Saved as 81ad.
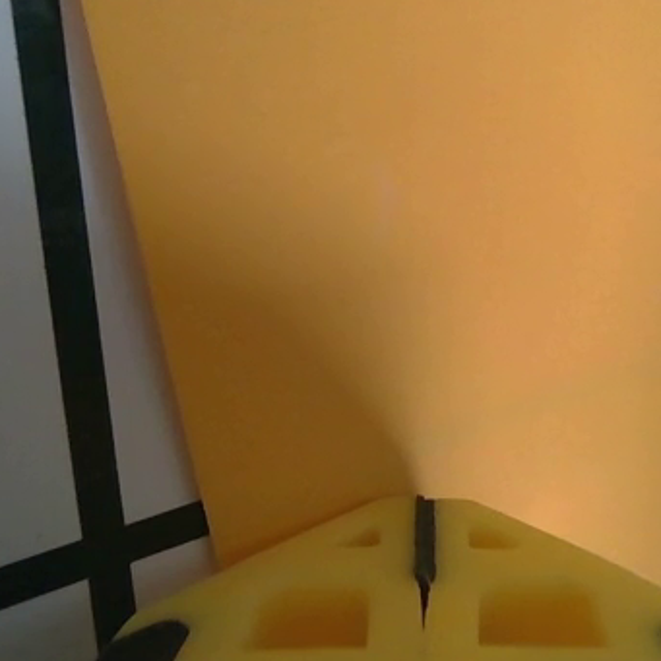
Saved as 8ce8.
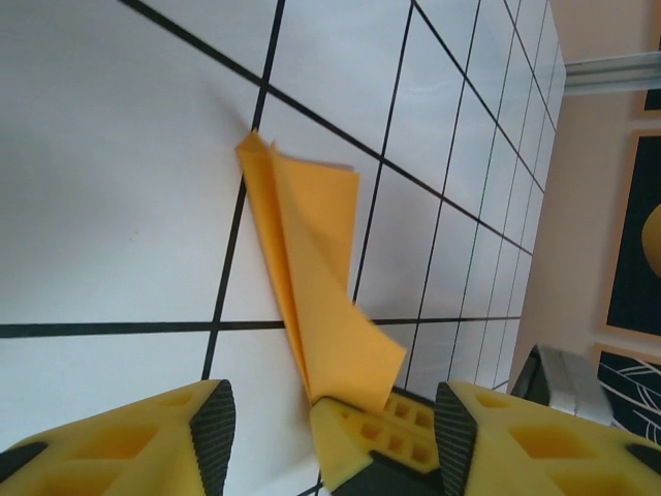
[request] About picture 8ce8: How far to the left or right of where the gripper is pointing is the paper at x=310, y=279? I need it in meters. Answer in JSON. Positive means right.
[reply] {"right_m": -0.010}
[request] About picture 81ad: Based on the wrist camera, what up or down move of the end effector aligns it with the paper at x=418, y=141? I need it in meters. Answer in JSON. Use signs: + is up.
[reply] {"up_m": 0.044}
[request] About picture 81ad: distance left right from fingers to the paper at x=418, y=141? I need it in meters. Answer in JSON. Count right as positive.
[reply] {"right_m": -0.001}
